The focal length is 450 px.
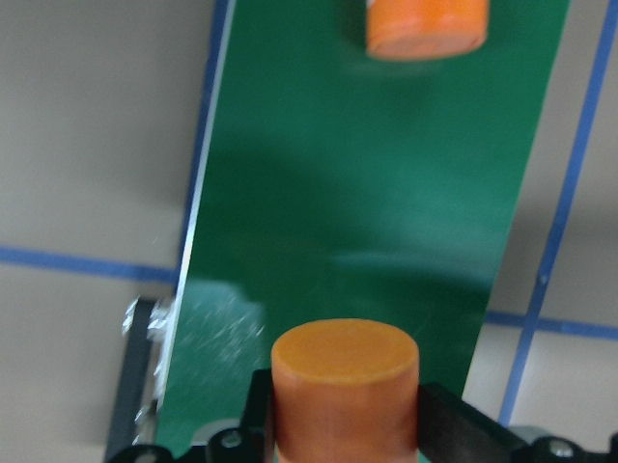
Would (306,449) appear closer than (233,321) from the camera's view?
Yes

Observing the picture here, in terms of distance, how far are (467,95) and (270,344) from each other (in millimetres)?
145

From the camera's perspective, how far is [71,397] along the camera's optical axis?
0.283 metres

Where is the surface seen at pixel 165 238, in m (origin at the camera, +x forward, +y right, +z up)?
(0.273, -0.089, -0.003)

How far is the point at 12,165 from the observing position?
10.02 inches

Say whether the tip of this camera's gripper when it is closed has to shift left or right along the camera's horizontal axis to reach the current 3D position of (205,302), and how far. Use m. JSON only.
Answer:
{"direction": "left", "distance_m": 0.061}

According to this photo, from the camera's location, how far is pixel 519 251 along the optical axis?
30.5 cm

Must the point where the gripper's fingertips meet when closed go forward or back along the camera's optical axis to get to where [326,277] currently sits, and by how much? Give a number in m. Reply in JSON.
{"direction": "forward", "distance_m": 0.047}

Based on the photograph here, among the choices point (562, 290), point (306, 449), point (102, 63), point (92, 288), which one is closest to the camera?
point (306, 449)

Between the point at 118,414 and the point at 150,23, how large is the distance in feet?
0.696

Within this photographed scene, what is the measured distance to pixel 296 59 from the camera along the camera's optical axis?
0.619ft

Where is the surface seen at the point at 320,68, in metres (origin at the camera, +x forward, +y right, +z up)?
(0.190, 0.004, 0.070)

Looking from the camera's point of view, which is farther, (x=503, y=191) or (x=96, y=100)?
(x=96, y=100)

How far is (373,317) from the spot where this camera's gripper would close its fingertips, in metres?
0.059

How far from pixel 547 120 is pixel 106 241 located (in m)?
0.288

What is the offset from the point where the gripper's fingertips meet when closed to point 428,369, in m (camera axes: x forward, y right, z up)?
(0.062, 0.045, -0.010)

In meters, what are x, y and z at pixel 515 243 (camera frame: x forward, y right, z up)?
(0.303, 0.138, -0.007)

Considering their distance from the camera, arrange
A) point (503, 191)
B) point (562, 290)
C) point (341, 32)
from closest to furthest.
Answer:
point (341, 32) → point (503, 191) → point (562, 290)

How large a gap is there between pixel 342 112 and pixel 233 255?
0.079 m

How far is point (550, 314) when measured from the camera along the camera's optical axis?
31.7cm

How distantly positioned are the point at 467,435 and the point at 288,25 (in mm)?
163

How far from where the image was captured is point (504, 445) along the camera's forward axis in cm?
10.5

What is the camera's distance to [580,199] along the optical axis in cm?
30.4

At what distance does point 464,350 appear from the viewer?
0.223m

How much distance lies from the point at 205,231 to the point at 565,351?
278 mm

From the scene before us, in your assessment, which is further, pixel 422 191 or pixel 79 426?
pixel 79 426

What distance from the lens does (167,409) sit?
211 millimetres
